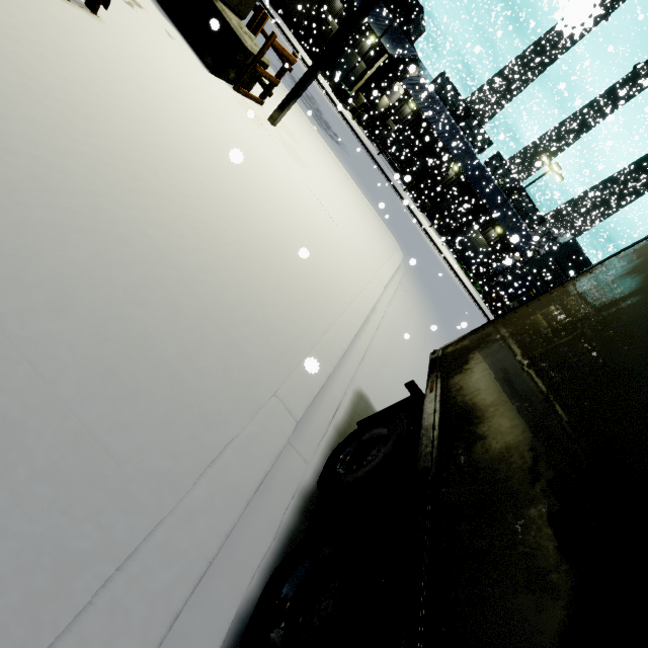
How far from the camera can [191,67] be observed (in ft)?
18.2

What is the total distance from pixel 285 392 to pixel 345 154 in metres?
16.0

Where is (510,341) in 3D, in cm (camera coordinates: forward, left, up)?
(294, -170, -16)

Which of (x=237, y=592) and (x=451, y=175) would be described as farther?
(x=451, y=175)

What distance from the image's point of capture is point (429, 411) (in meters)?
2.73

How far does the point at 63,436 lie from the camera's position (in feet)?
5.15

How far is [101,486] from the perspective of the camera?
1.58 meters

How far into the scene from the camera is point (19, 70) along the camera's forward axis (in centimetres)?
259

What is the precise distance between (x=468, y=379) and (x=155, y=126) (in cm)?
427

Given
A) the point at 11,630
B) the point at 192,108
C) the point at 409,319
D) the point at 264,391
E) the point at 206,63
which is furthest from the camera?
the point at 409,319

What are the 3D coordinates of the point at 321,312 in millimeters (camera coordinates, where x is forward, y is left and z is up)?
(4336, 34, 156)

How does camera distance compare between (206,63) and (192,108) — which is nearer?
(192,108)

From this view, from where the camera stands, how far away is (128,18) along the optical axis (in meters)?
5.04

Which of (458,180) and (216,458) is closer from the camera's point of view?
(216,458)

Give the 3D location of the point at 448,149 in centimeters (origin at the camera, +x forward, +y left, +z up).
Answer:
(3503, -1341, 1888)

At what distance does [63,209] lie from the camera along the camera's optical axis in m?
2.23

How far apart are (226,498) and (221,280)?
1902 millimetres

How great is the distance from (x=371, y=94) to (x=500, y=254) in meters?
24.9

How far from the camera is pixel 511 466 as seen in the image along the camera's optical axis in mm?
1718

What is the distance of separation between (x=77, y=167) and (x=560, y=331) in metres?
3.99

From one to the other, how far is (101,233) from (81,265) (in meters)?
0.38

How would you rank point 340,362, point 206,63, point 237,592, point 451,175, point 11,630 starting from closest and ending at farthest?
1. point 11,630
2. point 237,592
3. point 340,362
4. point 206,63
5. point 451,175

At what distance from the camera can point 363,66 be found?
35.1 metres
